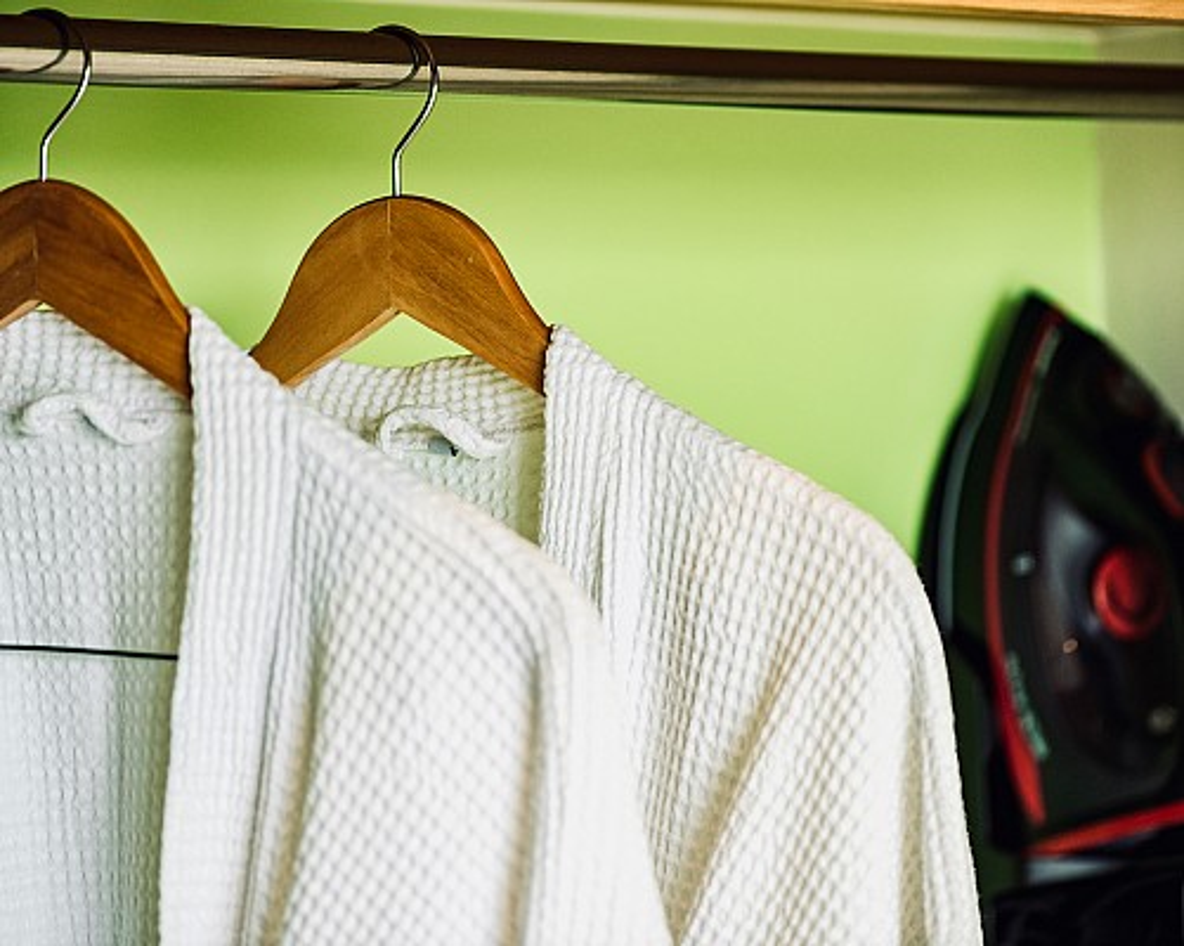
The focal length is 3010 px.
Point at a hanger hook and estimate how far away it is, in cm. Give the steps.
Pixel: (81, 86)
Endpoints: (48, 178), (67, 17)
Size in the image = √((67 - 48)² + (178 - 17)²) = 162 px
Physical size ≈ 6.7 cm
Depth = focal length × physical size / size in the image = 3010 × 6.7 / 162 = 124.5 cm
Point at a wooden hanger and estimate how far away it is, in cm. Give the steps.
Pixel: (402, 280)
Endpoints: (289, 289), (511, 275)
Size in the image = √((511 - 289)² + (289 - 275)²) = 222 px
Physical size ≈ 9.6 cm
Depth = focal length × physical size / size in the image = 3010 × 9.6 / 222 = 130.2 cm
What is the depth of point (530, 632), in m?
1.163
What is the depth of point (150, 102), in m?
1.705
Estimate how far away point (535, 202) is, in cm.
180.7
